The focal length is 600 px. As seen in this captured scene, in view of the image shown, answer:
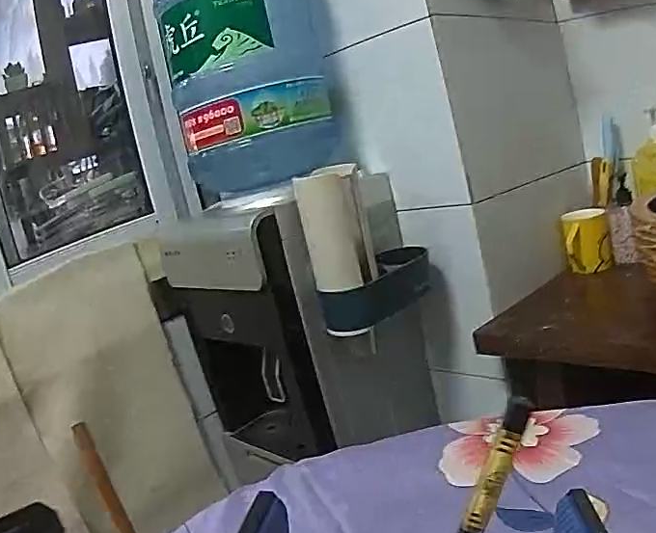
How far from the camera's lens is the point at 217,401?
1095 mm

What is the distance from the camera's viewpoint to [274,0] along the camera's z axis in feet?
2.827

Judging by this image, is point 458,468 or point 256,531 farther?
point 458,468

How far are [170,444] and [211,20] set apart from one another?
29.69 inches

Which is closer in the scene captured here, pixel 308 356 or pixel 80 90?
pixel 308 356

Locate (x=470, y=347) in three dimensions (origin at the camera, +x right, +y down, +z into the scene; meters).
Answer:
(0.239, 0.135, 0.972)

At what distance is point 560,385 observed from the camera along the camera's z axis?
2.630ft

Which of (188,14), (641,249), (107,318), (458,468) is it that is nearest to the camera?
(458,468)

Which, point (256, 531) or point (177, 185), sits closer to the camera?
point (256, 531)

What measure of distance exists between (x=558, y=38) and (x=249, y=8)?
0.609 metres

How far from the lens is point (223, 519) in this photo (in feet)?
1.704

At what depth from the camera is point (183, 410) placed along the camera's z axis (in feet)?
3.602

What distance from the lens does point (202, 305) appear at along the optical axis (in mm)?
1003

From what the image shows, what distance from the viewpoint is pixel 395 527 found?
0.452 metres

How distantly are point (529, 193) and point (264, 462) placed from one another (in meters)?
0.671

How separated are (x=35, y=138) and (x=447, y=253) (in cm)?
79.5

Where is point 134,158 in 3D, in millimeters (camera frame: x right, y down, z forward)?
(-385, -219, 1125)

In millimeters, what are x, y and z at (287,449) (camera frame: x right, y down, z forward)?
(-76, 314, 993)

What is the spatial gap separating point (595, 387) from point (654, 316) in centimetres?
13.8

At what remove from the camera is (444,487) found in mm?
488

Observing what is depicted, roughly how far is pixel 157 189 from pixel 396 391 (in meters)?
0.592

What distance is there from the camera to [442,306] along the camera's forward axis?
0.990m

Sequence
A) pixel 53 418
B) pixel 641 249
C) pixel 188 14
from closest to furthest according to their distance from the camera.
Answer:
pixel 641 249 → pixel 188 14 → pixel 53 418
